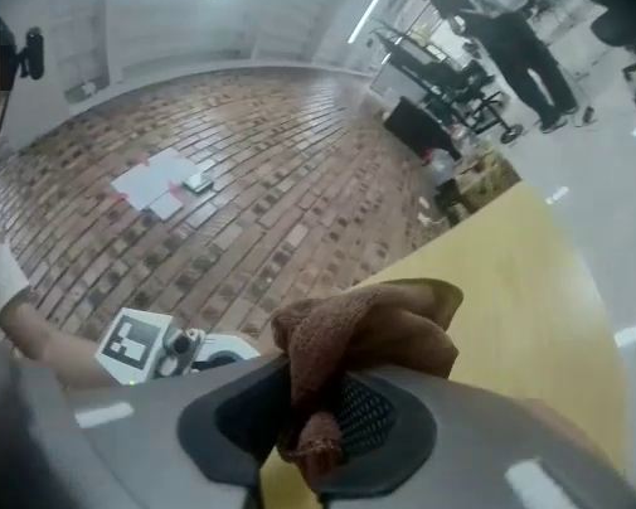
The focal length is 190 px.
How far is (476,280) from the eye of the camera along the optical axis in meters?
0.223

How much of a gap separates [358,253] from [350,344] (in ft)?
2.451

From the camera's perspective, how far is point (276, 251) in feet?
2.152

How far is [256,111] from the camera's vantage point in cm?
101.7

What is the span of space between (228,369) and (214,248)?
0.576 meters

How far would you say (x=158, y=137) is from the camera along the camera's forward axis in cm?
63.4

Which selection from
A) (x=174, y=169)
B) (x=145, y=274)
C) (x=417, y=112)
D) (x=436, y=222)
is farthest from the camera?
(x=417, y=112)

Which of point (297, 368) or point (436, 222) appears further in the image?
point (436, 222)

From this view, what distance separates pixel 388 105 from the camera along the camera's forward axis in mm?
2272

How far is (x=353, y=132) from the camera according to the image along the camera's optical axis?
142.4 cm

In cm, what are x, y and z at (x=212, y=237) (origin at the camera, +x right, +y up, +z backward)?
(-34.6, 5.8, -57.4)

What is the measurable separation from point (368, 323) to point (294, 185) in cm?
83.2

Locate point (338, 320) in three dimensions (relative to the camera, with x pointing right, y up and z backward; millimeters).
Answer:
(10, -31, -86)

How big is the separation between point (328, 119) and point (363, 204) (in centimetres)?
92.2

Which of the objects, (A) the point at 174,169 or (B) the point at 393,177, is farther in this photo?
(B) the point at 393,177

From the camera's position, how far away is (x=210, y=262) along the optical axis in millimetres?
539

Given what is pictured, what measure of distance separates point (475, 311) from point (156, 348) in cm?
36.5

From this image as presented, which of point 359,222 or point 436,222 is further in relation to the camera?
point 436,222

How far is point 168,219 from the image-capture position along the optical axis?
527mm

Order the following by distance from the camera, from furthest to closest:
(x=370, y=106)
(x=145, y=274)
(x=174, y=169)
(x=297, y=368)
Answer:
(x=370, y=106) > (x=174, y=169) > (x=145, y=274) > (x=297, y=368)

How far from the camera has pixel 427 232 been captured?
1.195 meters

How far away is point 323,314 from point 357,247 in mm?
766

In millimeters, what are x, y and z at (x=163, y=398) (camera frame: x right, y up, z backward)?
(-48, -45, -40)
